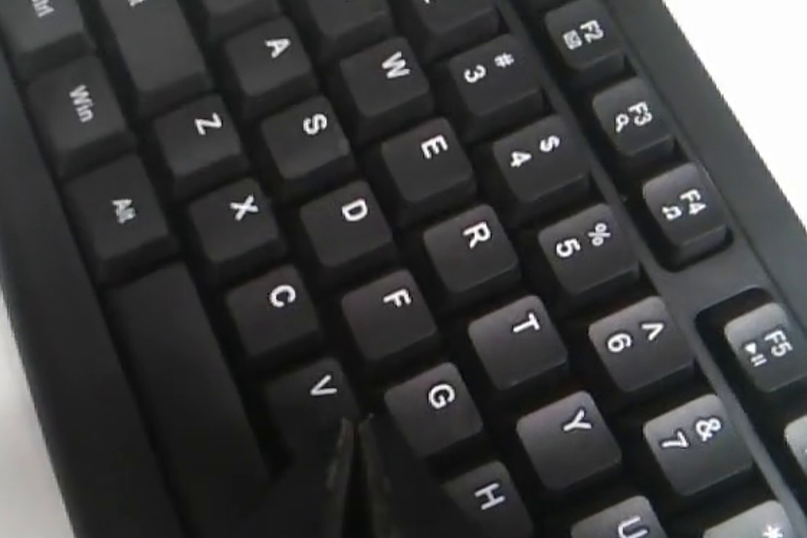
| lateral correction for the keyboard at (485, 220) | Right. |
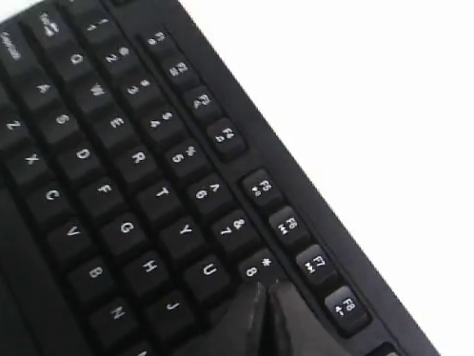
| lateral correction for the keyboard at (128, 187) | Left. |
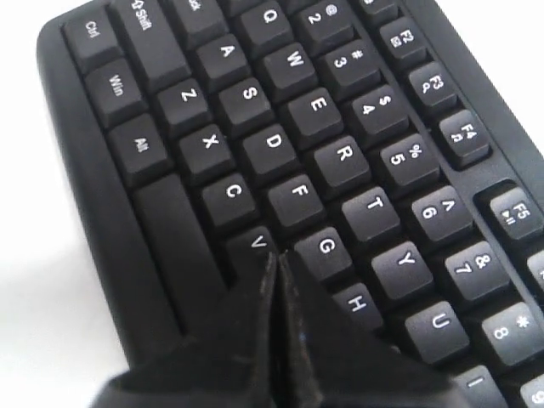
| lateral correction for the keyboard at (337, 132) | Right. |
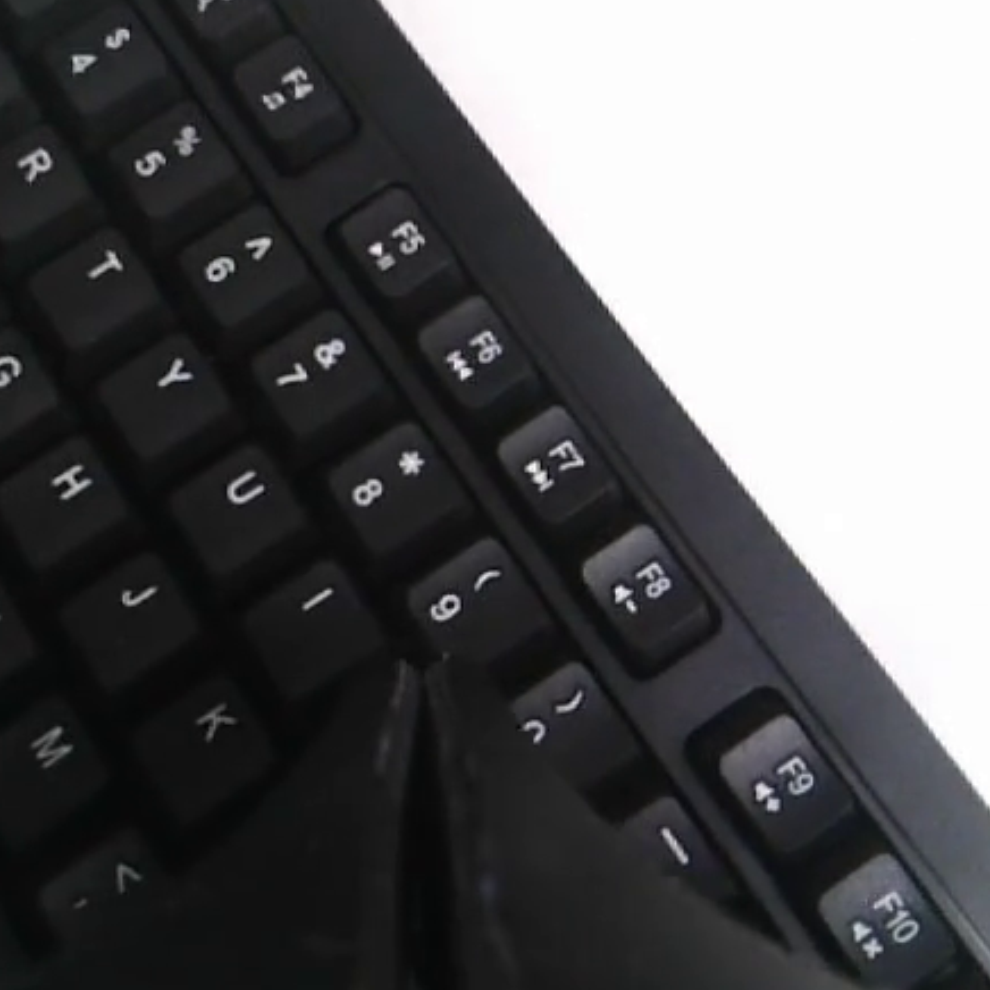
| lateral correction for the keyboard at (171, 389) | Left. |
